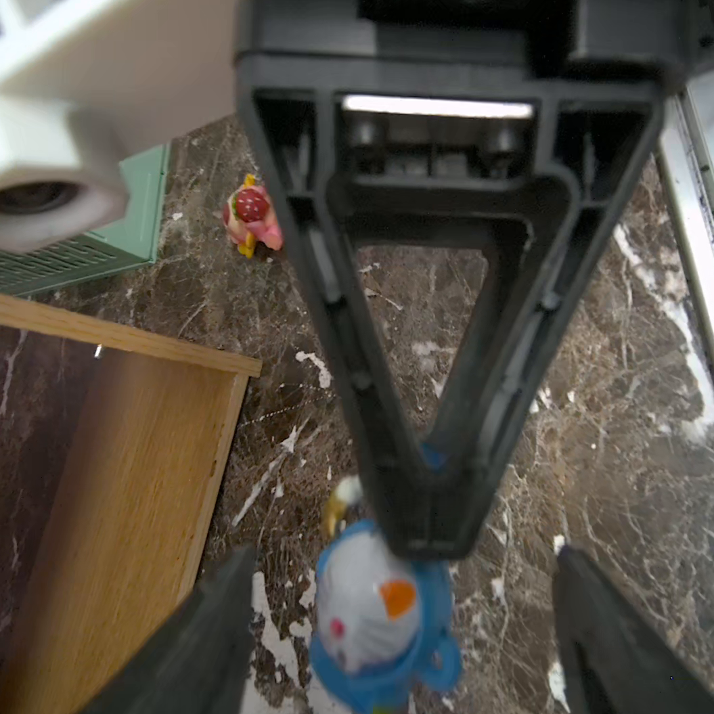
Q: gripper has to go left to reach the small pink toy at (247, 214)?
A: Yes
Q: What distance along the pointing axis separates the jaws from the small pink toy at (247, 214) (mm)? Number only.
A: 238
